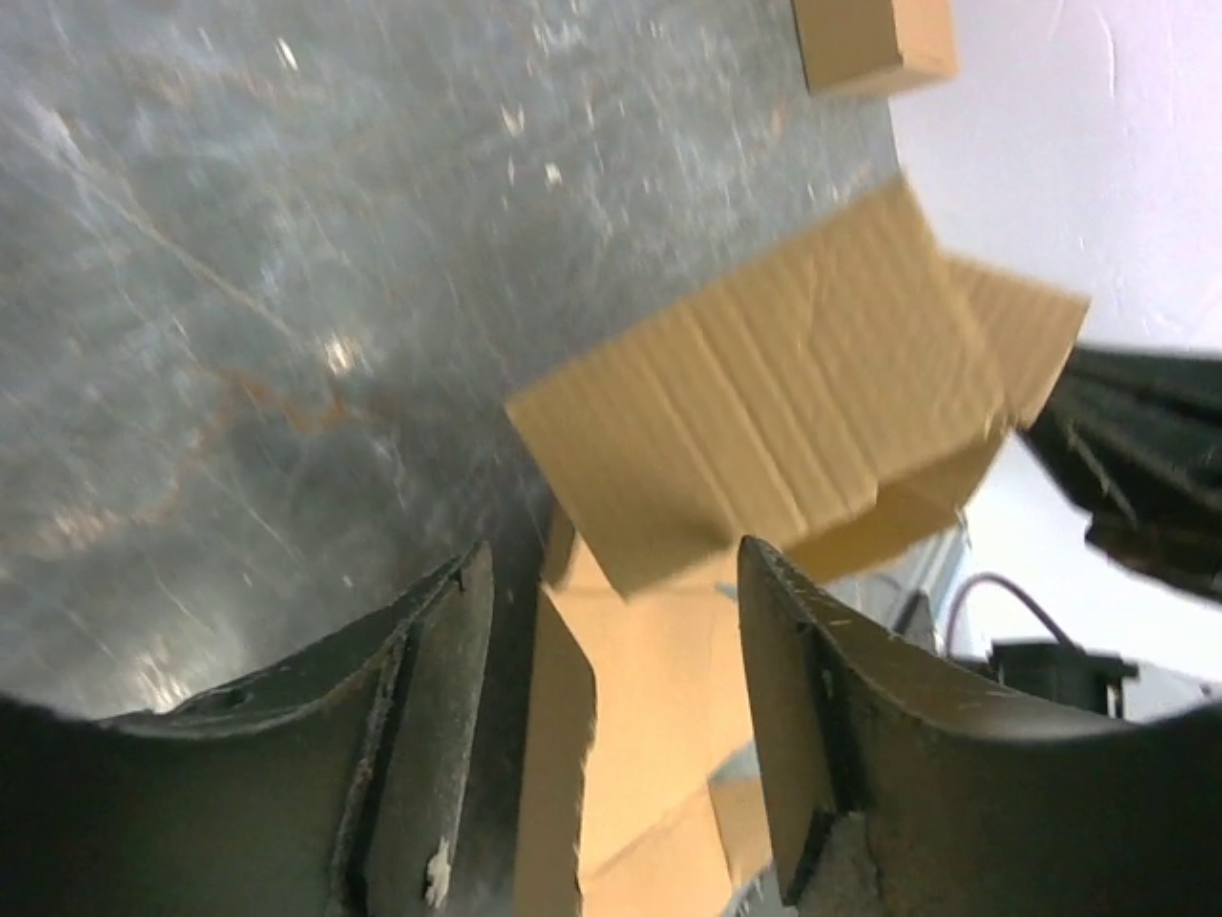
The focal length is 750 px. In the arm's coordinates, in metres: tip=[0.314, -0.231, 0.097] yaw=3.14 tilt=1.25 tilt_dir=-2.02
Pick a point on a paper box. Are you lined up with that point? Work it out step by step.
Paper box: pixel (821, 405)
Where the gripper would land, going straight down: (351, 564)
Offset right in the picture: about 0.018 m
Offset up in the picture: about 0.029 m
Picture right, in the arm's axes = (cos(yaw), sin(yaw)) = (cos(3.14), sin(3.14)) = (-1.000, 0.002)
Picture up, in the arm's axes = (-sin(yaw), cos(yaw)) = (-0.002, -1.000)
Move = offset right * picture right + offset up * picture up = 0.018 * (-1.000, 0.002) + 0.029 * (-0.002, -1.000) = (-0.018, -0.029) m
Target = tip + move = (0.314, -0.231) + (-0.018, -0.029) = (0.296, -0.260) m
Distance to move = sqrt((-0.018)^2 + (-0.029)^2) = 0.034 m
Lined up (within 0.02 m)? 0.034 >= 0.02, so no
